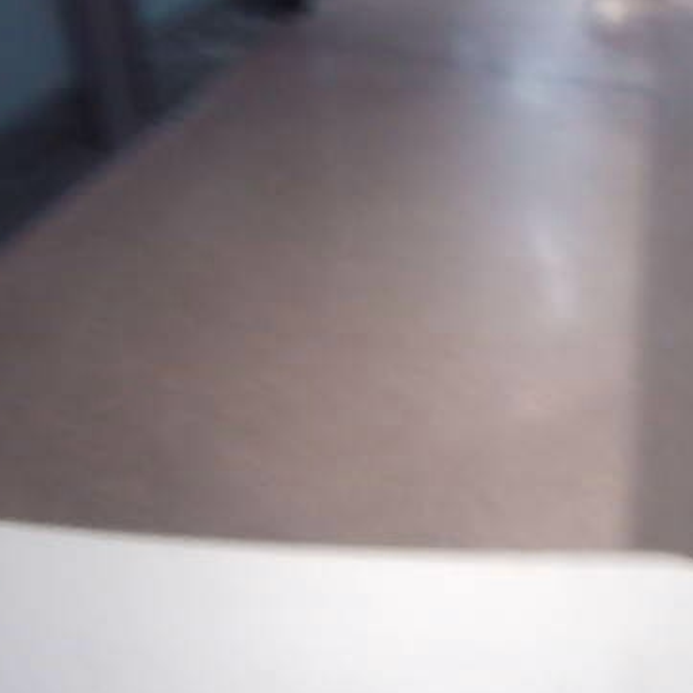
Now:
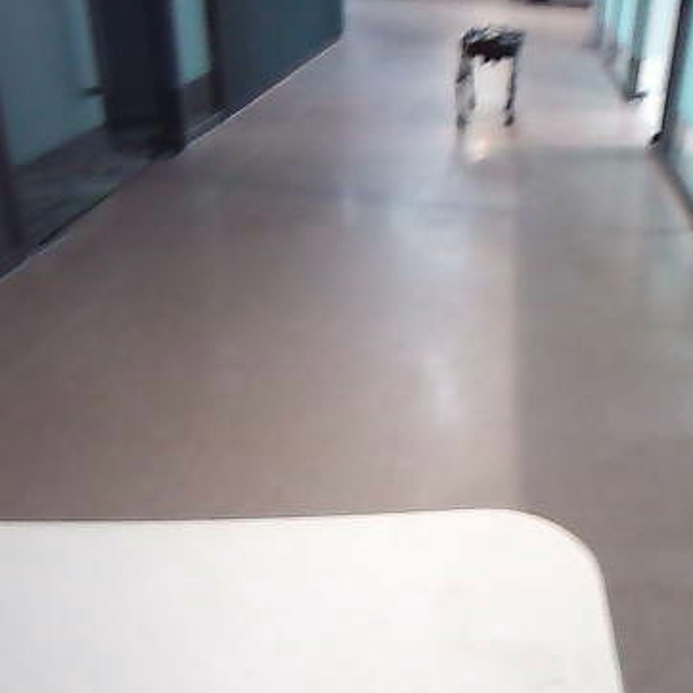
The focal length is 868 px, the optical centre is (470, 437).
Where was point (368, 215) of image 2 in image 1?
[492, 88]
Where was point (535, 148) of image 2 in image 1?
[674, 13]
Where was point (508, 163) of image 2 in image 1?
[644, 30]
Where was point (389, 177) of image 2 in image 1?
[515, 43]
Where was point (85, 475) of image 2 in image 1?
[212, 362]
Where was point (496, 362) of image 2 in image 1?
[619, 263]
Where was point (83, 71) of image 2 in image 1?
out of view
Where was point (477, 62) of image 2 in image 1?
out of view
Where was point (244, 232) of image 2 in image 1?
[364, 104]
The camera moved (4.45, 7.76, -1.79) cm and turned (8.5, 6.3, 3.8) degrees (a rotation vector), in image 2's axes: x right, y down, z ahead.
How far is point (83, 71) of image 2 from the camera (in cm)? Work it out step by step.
Same point in image 1: out of view, so can't triangulate
Depth ≈ 330.5 cm
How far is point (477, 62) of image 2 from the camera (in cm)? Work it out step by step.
Same point in image 1: out of view, so can't triangulate
Depth ≈ 612.5 cm
